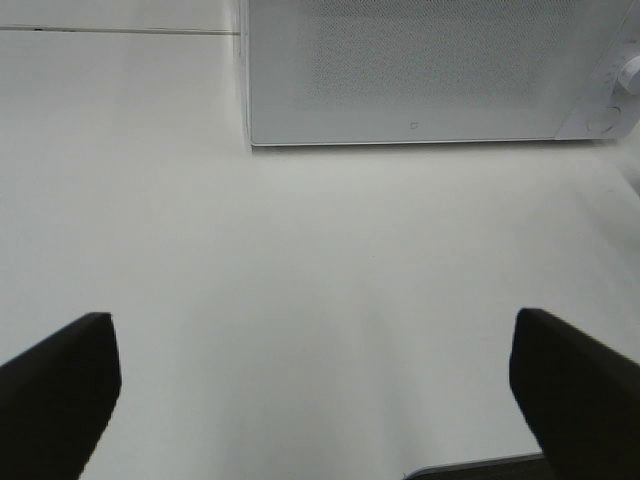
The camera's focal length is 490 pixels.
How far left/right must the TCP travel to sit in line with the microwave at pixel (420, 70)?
Right by 4.0in
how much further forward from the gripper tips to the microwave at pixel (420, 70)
15.0in
